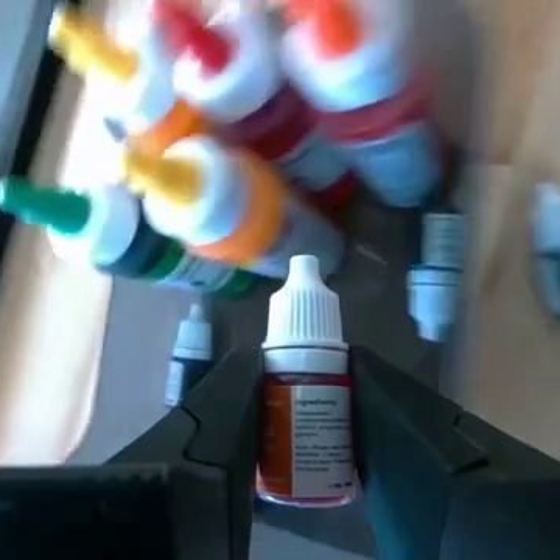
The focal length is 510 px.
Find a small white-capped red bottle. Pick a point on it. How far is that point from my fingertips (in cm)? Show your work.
Where the fingertips would meet: pixel (314, 372), depth ≈ 11.0 cm
Small white-capped red bottle: pixel (305, 408), depth ≈ 9.1 cm
Ahead = object depth - fingertip depth = 9.1 - 11.0 = -1.9 cm
Right of the fingertips ≈ -0.3 cm
Down from the fingertips ≈ 0.3 cm
Total distance = √(ahead² + right² + down²) = √((-1.9)² + (-0.3)² + 0.3²) = 1.9 cm
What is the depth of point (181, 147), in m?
0.137
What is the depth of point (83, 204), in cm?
15.4
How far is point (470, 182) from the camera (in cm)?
19.8
